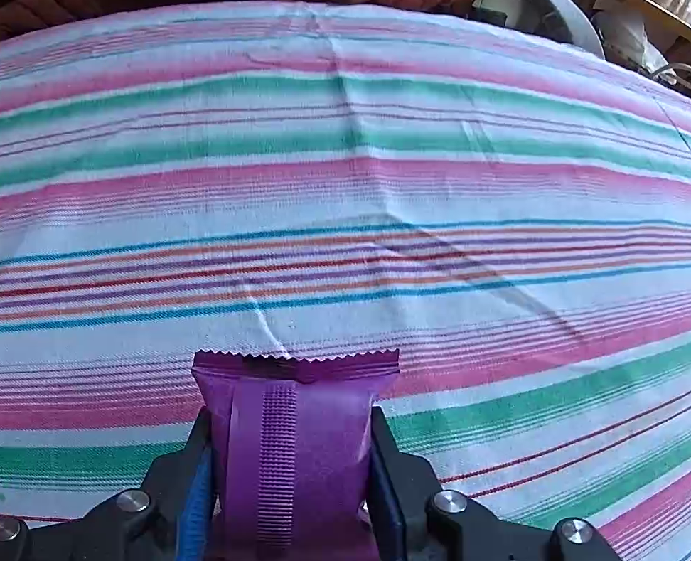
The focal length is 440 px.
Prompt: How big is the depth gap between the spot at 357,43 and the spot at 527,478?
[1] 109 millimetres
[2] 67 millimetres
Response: 1

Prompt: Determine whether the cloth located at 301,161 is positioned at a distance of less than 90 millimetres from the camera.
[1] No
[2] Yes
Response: 1

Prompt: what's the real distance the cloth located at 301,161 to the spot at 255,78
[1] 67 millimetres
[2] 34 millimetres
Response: 1

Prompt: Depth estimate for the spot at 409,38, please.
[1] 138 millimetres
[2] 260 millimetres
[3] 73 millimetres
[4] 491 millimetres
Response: 2

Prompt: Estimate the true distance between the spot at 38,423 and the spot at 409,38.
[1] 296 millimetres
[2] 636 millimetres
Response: 1

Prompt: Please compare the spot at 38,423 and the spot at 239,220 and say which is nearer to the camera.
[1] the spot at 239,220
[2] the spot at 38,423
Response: 2

